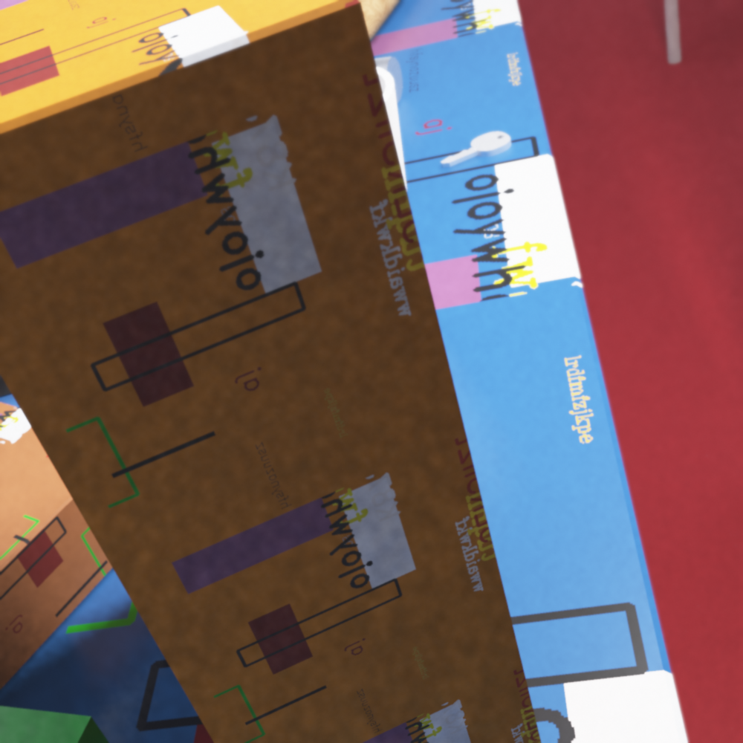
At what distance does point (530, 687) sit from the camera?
28.6 cm

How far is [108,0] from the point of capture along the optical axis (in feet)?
0.46

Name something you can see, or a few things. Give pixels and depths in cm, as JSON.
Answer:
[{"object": "key", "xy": [481, 148], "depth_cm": 54.2}]

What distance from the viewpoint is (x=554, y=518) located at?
33.2 centimetres

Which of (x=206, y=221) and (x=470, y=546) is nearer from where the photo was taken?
(x=206, y=221)

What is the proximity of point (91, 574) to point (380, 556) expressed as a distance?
21.8 cm

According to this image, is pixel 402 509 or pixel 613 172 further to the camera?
pixel 613 172

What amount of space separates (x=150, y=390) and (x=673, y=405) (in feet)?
4.64

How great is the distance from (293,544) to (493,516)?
0.632 ft

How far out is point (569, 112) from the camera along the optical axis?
7.474ft

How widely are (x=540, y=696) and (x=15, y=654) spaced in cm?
16.8

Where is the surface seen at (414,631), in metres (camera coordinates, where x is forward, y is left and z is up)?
(0.175, -0.007, -0.044)

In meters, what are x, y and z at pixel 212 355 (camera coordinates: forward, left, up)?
(0.134, 0.021, 0.002)

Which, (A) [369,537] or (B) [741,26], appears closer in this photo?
(A) [369,537]

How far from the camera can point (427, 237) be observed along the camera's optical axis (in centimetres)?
49.0

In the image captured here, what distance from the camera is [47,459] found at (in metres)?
0.36

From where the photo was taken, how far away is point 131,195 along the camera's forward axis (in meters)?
0.12

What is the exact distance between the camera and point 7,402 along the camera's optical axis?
0.46 m
